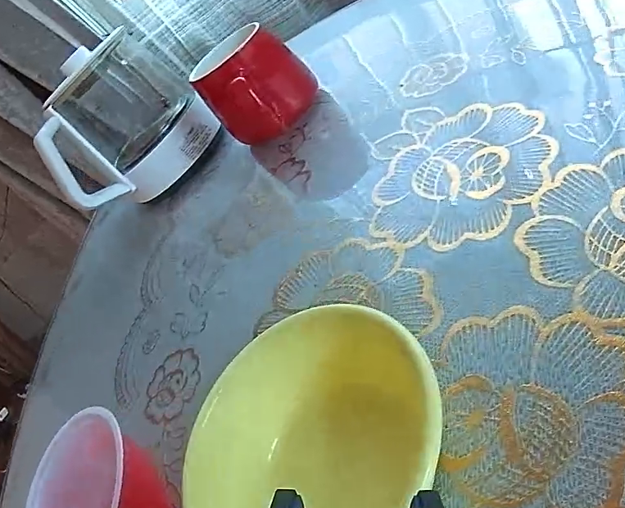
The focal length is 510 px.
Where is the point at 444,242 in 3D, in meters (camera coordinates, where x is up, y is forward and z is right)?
(0.007, 0.242, 0.064)

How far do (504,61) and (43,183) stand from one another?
105.6 centimetres

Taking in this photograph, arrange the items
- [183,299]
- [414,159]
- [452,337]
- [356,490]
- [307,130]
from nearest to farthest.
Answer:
1. [356,490]
2. [452,337]
3. [414,159]
4. [183,299]
5. [307,130]

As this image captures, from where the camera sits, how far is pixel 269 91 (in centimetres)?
39.4

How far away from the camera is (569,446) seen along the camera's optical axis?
0.485 ft

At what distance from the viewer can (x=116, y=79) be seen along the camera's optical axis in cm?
46.1

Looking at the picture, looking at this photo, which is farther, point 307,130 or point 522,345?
point 307,130

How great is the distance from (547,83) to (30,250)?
4.900 feet

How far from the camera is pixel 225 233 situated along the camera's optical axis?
1.255 feet

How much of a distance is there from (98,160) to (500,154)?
0.373 metres

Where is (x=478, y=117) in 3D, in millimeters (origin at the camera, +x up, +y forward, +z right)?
(87, 289, 98)

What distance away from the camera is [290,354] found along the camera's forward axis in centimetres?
20.9

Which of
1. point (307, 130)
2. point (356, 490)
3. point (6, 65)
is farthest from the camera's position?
point (6, 65)

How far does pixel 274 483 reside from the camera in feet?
0.664

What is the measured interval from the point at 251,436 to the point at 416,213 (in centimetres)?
14.3

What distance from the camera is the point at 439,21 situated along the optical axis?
15.99 inches

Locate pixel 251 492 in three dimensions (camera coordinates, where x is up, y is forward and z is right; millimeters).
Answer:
(-100, 196, -28)

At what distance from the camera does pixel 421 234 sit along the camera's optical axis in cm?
25.5

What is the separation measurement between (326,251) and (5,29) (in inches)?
32.88

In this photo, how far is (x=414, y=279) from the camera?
0.786 feet

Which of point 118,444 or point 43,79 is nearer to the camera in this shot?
point 118,444

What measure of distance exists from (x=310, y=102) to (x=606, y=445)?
1.172 ft

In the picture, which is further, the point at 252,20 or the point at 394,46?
the point at 252,20
